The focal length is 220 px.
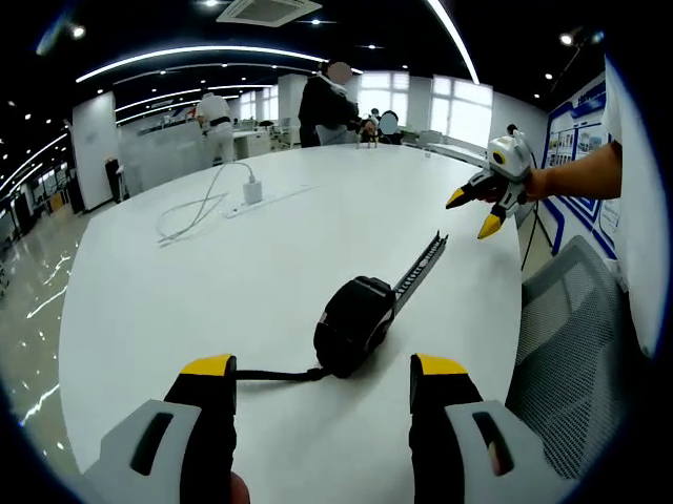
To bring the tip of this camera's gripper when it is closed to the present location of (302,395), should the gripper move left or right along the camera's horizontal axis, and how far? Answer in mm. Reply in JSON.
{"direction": "left", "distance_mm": 30}

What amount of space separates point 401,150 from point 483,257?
140.0 centimetres

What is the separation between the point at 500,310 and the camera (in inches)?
10.21

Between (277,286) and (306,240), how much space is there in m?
0.121

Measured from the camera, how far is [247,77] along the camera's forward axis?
437.2cm

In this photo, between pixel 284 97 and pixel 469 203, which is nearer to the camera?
pixel 469 203

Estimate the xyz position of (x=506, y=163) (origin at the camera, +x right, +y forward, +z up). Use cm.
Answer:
(28.3, 25.1, 14.9)

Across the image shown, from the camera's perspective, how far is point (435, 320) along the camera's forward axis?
0.252 meters

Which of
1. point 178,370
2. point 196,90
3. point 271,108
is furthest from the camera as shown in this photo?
point 271,108

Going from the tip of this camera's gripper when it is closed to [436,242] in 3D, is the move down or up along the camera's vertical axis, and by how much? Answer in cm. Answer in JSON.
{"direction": "up", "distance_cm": 8.4}

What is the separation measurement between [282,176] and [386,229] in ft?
1.482

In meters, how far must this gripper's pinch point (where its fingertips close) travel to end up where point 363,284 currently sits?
0.079

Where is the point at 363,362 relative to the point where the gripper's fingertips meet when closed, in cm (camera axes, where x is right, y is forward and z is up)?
(3.0, 8.9, -5.0)

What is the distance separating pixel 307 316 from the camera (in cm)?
25.6

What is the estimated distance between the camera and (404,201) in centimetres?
58.1

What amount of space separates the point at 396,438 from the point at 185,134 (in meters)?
1.252

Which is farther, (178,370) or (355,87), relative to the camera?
(355,87)

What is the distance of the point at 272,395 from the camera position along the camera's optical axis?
6.79 inches

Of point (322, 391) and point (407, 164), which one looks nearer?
point (322, 391)

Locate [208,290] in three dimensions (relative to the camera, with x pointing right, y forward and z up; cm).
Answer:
(-17.2, 27.8, -4.9)

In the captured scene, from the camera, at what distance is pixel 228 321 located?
0.784 ft

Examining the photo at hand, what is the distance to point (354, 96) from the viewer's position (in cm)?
526.9

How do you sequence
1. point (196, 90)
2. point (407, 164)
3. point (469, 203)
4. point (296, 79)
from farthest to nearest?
point (296, 79) → point (196, 90) → point (407, 164) → point (469, 203)

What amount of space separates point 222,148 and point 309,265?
2571mm

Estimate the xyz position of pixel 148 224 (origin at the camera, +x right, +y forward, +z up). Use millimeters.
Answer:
(-479, 438, 83)

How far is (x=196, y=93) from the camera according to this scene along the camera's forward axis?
3922 millimetres

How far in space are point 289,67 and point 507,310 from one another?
6.308 metres
